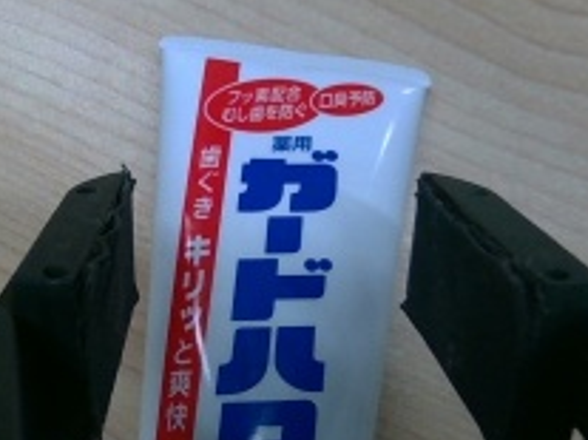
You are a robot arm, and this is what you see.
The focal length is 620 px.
Question: quick q: the spot at x=240, y=21 farther from cam than the spot at x=259, y=430?
a. No
b. Yes
Answer: b.

Question: i need the depth for the white toothpaste tube at x=279, y=308
a. 123 mm
b. 252 mm
Answer: a.

Question: i need the depth for the spot at x=421, y=134
a. 72 mm
b. 149 mm
Answer: b.

Question: Okay, the spot at x=379, y=322 versus the spot at x=46, y=398: which one's closer to the camera?
a. the spot at x=46, y=398
b. the spot at x=379, y=322
Answer: a.

Question: What's the as-the-crow-flies distance from the white toothpaste tube at x=279, y=308 to the spot at x=240, y=21?
a. 32 mm
b. 70 mm
Answer: b.

